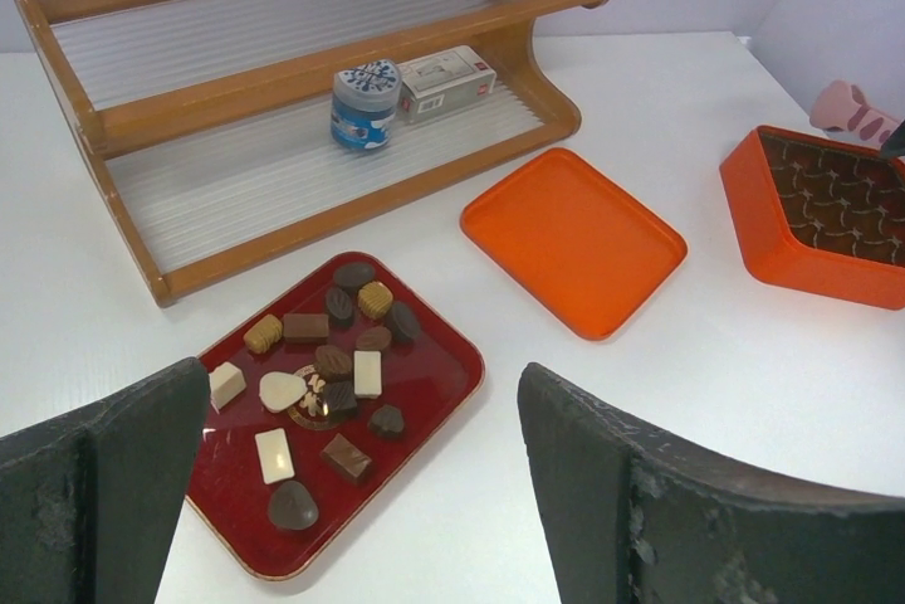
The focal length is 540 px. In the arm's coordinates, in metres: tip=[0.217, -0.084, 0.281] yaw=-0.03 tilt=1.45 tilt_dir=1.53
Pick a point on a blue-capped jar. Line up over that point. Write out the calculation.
Blue-capped jar: at (367, 84)
Spot straight below the gripper: (312, 535)
Offset right in the picture ~ 0.015 m
Offset up in the picture ~ 0.375 m
Picture right, in the arm's axes = (cos(yaw), sin(yaw)) = (cos(-0.03), sin(-0.03)) = (1.000, -0.030)
Picture up, in the arm's axes = (-sin(yaw), cos(yaw)) = (0.030, 1.000)
Move = offset right * picture right + offset up * picture up = 0.015 * (1.000, -0.030) + 0.375 * (0.030, 1.000) = (0.026, 0.375) m
Goal = tip + move = (0.217, -0.084) + (0.026, 0.375) = (0.243, 0.291) m
Distance to move = sqrt(0.026**2 + 0.375**2) = 0.376 m
Lined up before the move (within 0.02 m)? 0.376 >= 0.02, so no
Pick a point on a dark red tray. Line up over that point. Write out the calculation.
Dark red tray: at (430, 368)
Spot straight below the gripper: (312, 535)
Offset right in the picture ~ 0.087 m
Offset up in the picture ~ 0.134 m
Picture right, in the arm's axes = (cos(yaw), sin(yaw)) = (cos(-0.03), sin(-0.03)) = (1.000, -0.030)
Picture up, in the arm's axes = (-sin(yaw), cos(yaw)) = (0.030, 1.000)
Move = offset right * picture right + offset up * picture up = 0.087 * (1.000, -0.030) + 0.134 * (0.030, 1.000) = (0.091, 0.131) m
Goal = tip + move = (0.217, -0.084) + (0.091, 0.131) = (0.308, 0.047) m
Distance to move = sqrt(0.091**2 + 0.131**2) = 0.160 m
Lined up before the move (within 0.02 m)? 0.160 >= 0.02, so no
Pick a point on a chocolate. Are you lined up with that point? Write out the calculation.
Chocolate: at (342, 456)
Spot straight below the gripper: (312, 535)
Offset right in the picture ~ 0.016 m
Offset up in the picture ~ 0.053 m
Picture right, in the arm's axes = (cos(yaw), sin(yaw)) = (cos(-0.03), sin(-0.03)) = (1.000, -0.030)
Picture up, in the arm's axes = (-sin(yaw), cos(yaw)) = (0.030, 1.000)
Move = offset right * picture right + offset up * picture up = 0.016 * (1.000, -0.030) + 0.053 * (0.030, 1.000) = (0.018, 0.053) m
Goal = tip + move = (0.217, -0.084) + (0.018, 0.053) = (0.235, -0.031) m
Distance to move = sqrt(0.018**2 + 0.053**2) = 0.056 m
Lined up (within 0.02 m)? 0.056 >= 0.02, so no
